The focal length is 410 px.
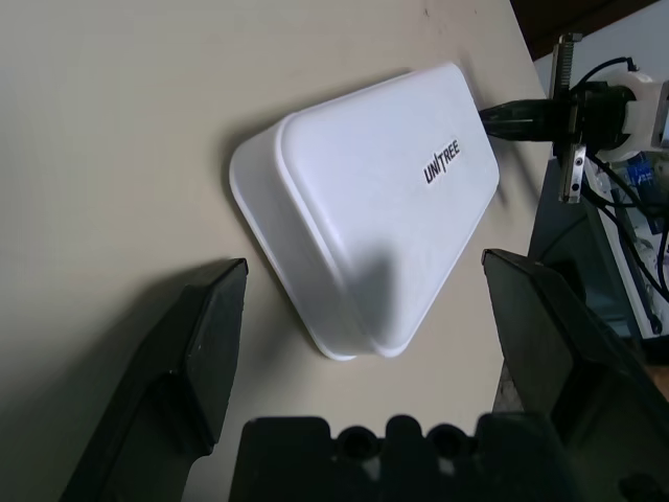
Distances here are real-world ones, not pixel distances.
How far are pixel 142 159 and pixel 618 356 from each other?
4.76 inches

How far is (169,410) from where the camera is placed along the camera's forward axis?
81 millimetres

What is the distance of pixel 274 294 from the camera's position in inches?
5.55

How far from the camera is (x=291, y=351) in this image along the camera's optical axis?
0.465 ft

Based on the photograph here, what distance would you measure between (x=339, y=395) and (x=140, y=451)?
9.3cm

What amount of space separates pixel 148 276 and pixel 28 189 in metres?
0.03

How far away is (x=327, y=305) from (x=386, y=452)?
0.255ft

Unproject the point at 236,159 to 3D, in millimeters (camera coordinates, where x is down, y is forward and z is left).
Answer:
(-31, 134, 32)

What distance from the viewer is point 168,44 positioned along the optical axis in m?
0.13

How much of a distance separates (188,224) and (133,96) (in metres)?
0.04

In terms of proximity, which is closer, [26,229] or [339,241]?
[26,229]

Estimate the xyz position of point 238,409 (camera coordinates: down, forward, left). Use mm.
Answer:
(45, 121, 29)

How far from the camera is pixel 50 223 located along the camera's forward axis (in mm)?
92

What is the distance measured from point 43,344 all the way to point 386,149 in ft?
0.43

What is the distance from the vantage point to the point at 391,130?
0.570 feet

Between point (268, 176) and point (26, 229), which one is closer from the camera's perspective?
point (26, 229)

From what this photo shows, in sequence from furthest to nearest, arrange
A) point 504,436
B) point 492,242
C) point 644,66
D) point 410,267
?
point 644,66
point 492,242
point 410,267
point 504,436

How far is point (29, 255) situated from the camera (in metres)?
0.09

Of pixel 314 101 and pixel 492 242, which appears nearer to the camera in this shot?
pixel 314 101

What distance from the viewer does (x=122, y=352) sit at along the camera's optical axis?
100 millimetres

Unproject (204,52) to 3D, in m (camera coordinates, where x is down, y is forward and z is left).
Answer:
(-0.068, 0.138, 0.044)

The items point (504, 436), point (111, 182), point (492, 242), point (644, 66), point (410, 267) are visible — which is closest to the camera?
point (504, 436)

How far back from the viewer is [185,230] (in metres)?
0.12
